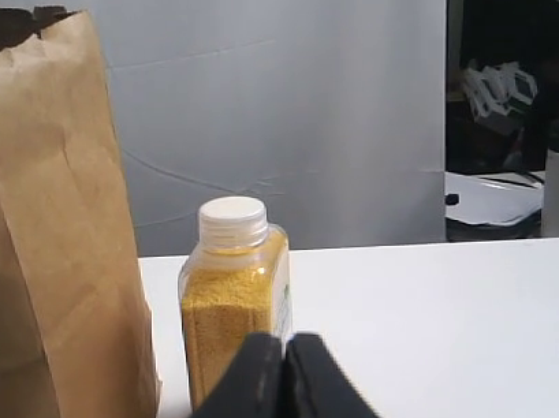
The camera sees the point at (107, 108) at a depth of 394 millimetres.
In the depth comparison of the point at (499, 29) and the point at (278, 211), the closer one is the point at (278, 211).
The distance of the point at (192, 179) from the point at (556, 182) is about 549 millimetres.
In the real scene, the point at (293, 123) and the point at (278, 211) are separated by 143 millimetres, point to point.
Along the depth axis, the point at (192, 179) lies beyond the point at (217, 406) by 979 millimetres.
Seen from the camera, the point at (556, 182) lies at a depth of 999 millimetres.
